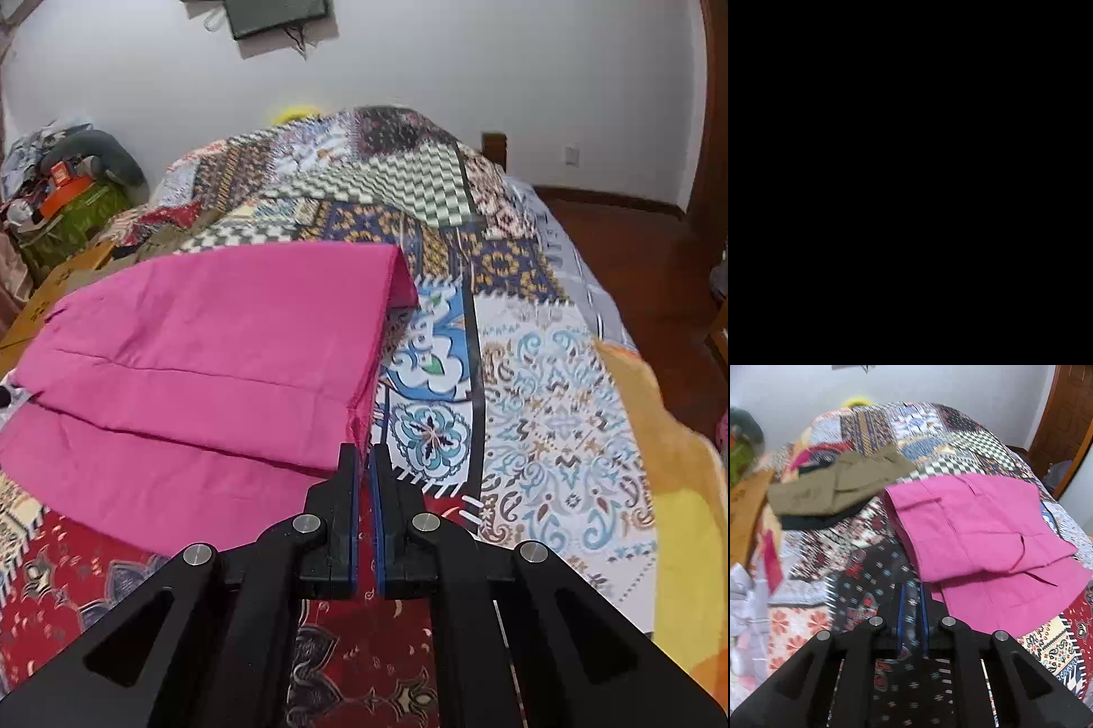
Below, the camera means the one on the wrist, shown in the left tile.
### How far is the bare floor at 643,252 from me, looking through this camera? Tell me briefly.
About 1.152m.

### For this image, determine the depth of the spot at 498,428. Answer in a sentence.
I'd estimate 0.210m.

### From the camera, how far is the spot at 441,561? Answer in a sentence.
Its depth is about 0.064m.

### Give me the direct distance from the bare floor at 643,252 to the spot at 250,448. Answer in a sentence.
It's about 1.771m.

